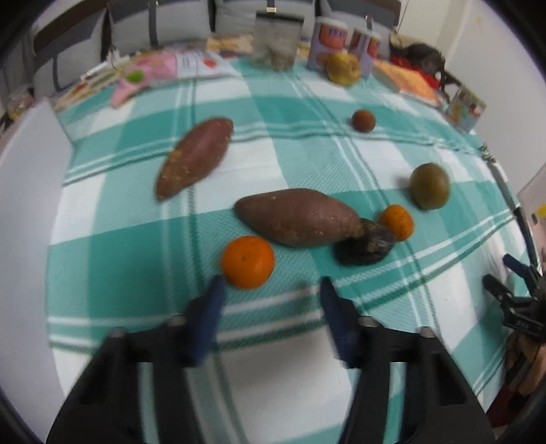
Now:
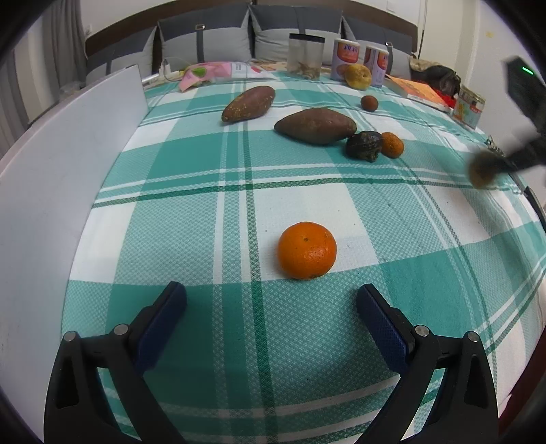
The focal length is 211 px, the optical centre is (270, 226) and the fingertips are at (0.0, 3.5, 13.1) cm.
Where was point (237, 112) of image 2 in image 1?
[176, 182]
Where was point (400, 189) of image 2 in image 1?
[399, 306]
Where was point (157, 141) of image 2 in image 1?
[83, 231]
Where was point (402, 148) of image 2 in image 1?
[413, 229]
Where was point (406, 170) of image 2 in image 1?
[410, 261]
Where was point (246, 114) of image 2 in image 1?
[190, 180]
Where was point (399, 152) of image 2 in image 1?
[408, 234]
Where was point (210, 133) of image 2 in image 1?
[144, 223]
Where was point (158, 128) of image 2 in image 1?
[84, 195]
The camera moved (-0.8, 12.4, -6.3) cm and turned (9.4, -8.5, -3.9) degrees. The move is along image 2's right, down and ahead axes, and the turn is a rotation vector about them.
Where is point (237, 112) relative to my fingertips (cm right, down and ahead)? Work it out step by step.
Same point in image 1: (176, 182)
Lens distortion: too large to triangulate
Depth ≈ 22.3 cm
Right of the camera ≈ -3.9 cm
Down from the camera ≈ -13.5 cm
Offset = (right, down, depth) − fingertips = (-3.9, -13.5, 22.3) − (0.0, 3.5, 13.1) = (-3.9, -17.0, 9.2) cm
Would closing now pinch that exact spot? no
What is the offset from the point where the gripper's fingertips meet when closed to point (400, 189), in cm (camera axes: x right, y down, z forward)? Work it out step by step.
Same point in image 1: (399, 306)
Lens distortion: too large to triangulate
Depth ≈ 16.7 cm
Right of the camera ≈ 12.1 cm
Down from the camera ≈ -3.4 cm
Offset = (right, down, depth) − fingertips = (12.1, -3.4, 16.7) − (0.0, 3.5, 13.1) = (12.1, -6.9, 3.6) cm
Would closing now pinch that exact spot? no
